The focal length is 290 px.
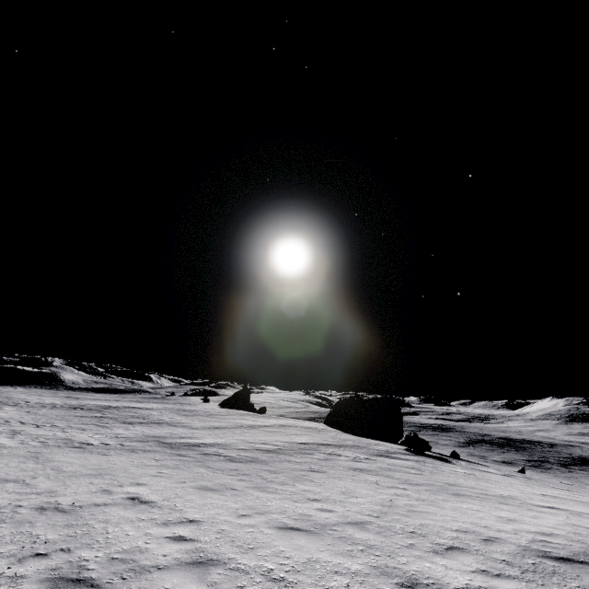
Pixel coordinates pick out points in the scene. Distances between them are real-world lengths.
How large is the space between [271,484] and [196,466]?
4217 mm

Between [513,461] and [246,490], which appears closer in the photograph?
[246,490]

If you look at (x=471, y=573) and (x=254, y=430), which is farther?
(x=254, y=430)

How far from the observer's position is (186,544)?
18.4 feet

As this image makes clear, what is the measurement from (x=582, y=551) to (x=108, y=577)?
9.82 metres

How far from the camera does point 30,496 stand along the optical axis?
8047mm

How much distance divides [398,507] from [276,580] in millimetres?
6102

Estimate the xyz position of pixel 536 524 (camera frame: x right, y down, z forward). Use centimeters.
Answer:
(702, 667, 855)

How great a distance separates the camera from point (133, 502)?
7.95 metres

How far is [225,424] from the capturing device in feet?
113

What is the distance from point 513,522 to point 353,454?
12227 mm

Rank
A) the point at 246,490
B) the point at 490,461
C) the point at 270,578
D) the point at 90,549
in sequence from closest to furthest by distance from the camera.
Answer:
1. the point at 270,578
2. the point at 90,549
3. the point at 246,490
4. the point at 490,461

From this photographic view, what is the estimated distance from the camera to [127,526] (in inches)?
247

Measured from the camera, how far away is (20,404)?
137 ft

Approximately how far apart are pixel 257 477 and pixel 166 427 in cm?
2135

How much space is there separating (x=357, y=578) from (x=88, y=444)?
18479 millimetres

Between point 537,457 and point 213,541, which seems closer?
point 213,541

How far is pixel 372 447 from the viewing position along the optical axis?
2430cm

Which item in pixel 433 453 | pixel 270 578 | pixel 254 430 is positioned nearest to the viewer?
pixel 270 578

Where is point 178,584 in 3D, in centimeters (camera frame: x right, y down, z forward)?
(-170, 424, 430)

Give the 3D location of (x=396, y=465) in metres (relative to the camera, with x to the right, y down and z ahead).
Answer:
(5.89, 9.88, 17.05)

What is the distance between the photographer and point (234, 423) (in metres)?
35.8

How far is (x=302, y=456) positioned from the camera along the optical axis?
1747 cm
